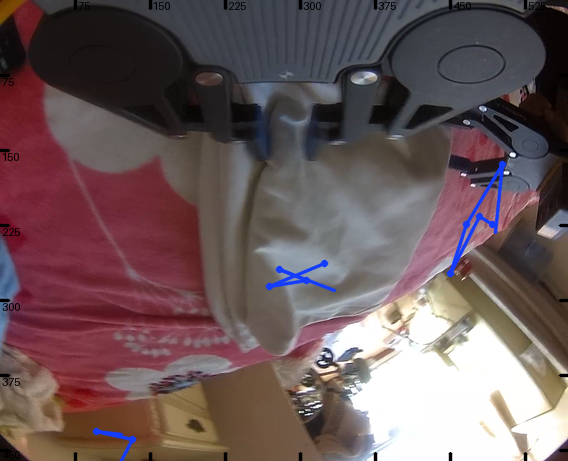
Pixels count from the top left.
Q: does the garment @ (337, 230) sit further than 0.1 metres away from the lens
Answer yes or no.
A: yes
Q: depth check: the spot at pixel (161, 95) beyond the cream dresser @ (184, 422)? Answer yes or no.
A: no
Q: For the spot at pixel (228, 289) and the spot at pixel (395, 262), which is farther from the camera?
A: the spot at pixel (395, 262)
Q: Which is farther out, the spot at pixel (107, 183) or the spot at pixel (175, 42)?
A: the spot at pixel (107, 183)
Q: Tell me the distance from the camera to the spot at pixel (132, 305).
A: 0.22 metres
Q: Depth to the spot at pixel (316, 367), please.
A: 1.78 metres
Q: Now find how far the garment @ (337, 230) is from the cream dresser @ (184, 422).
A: 0.82 metres
